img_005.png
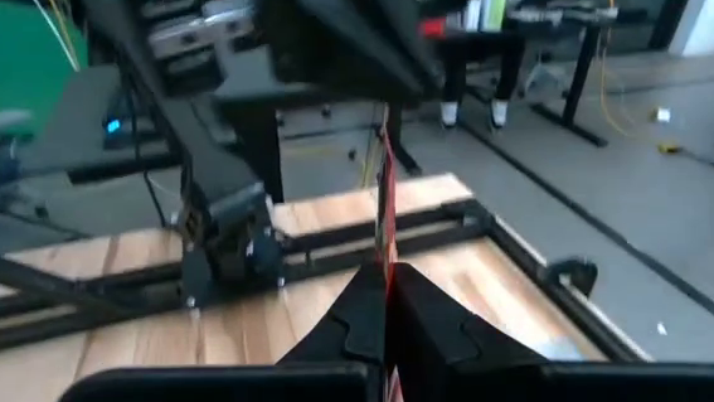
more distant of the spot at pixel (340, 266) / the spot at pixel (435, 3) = The spot at pixel (340, 266)
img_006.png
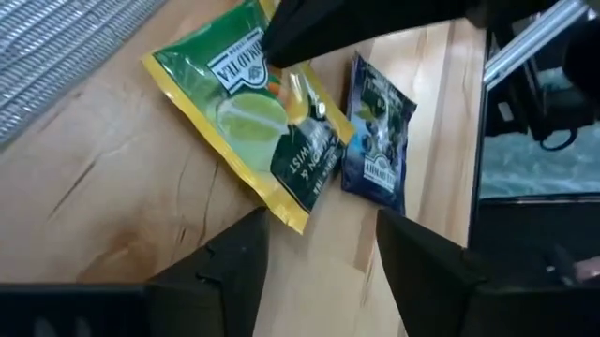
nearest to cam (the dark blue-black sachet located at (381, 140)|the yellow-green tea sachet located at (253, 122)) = The yellow-green tea sachet
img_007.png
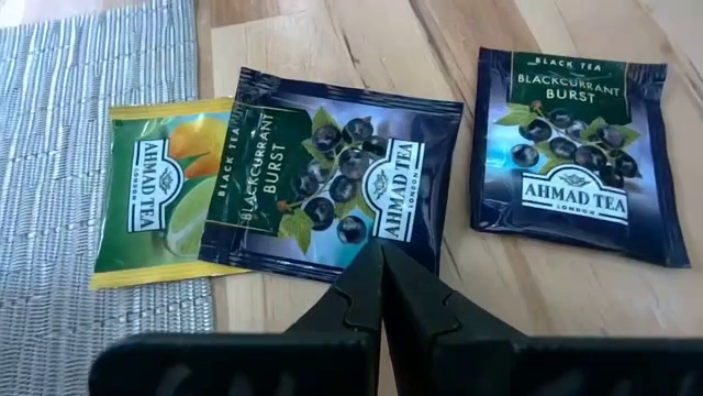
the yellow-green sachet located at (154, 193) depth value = 13 centimeters
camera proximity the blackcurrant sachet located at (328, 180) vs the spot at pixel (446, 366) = The spot at pixel (446, 366)
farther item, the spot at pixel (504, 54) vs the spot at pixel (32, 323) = The spot at pixel (504, 54)
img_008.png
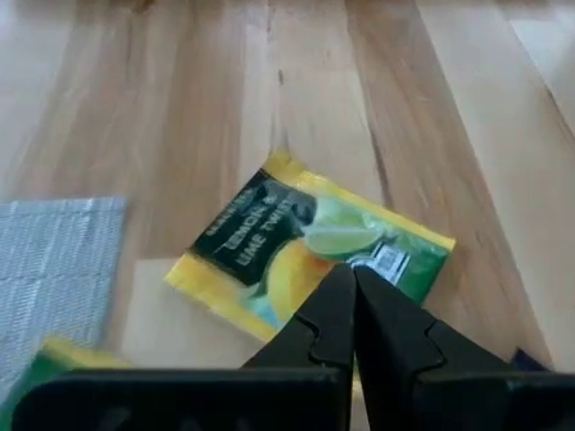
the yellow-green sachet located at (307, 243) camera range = 15 centimeters
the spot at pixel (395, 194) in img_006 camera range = 17 centimeters
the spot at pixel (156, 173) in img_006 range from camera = 8 centimeters
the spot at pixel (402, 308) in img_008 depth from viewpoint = 8 centimeters
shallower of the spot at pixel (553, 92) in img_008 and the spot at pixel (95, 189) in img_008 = The spot at pixel (95, 189) in img_008
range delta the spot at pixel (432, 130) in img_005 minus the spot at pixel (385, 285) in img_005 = 303 centimeters
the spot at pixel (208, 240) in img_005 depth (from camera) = 46 centimeters
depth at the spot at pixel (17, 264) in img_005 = 41 centimeters
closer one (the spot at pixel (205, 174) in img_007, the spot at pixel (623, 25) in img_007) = The spot at pixel (205, 174) in img_007
